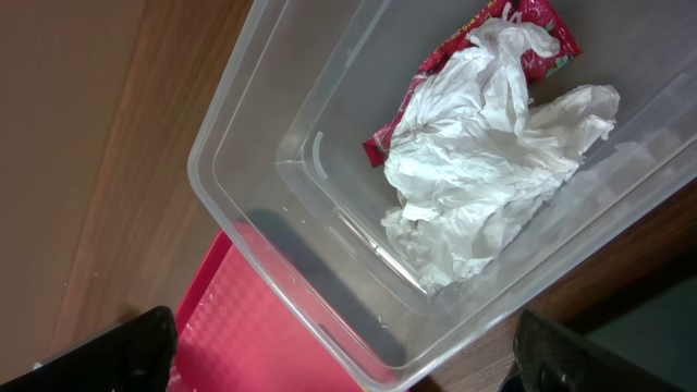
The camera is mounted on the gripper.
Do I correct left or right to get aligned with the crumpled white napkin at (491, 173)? right
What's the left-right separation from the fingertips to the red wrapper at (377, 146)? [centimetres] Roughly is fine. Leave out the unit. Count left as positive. -2
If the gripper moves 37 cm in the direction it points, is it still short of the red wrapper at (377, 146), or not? No.
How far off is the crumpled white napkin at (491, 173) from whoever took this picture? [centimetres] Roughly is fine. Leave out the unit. 19
